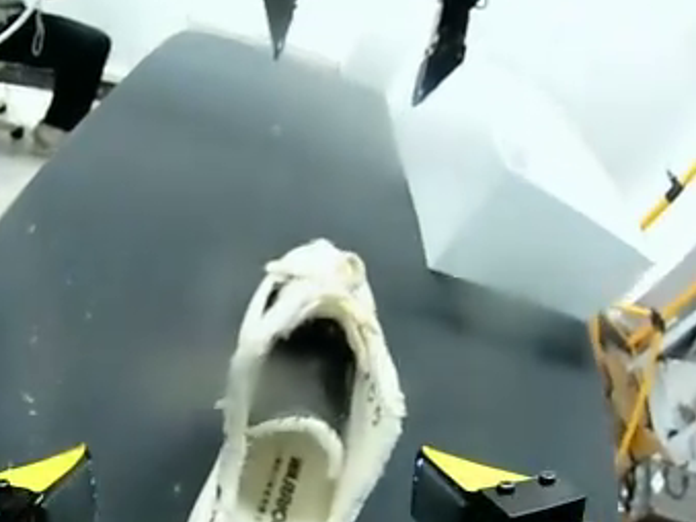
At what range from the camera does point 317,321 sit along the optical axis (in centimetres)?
25.1

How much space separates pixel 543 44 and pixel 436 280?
4.704ft

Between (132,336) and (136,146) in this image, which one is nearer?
(132,336)

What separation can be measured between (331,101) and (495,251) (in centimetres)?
33.2

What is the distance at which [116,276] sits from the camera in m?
0.290

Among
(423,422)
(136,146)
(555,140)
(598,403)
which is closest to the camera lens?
(423,422)

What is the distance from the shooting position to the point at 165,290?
302 mm

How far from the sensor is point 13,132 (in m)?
1.228

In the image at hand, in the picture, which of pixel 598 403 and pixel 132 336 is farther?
pixel 598 403

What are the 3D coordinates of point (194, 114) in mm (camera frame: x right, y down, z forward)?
(-172, -176, 465)

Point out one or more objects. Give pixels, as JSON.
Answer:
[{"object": "shoe", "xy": [298, 436]}]

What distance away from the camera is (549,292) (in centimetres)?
49.4

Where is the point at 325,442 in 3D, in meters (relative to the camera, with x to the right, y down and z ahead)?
(-0.009, 0.090, 0.202)

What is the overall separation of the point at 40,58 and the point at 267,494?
4.512 ft

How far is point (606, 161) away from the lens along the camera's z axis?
1747mm

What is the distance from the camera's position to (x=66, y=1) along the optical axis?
122.5cm

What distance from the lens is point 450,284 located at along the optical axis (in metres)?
0.454

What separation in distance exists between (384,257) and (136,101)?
13.13 inches
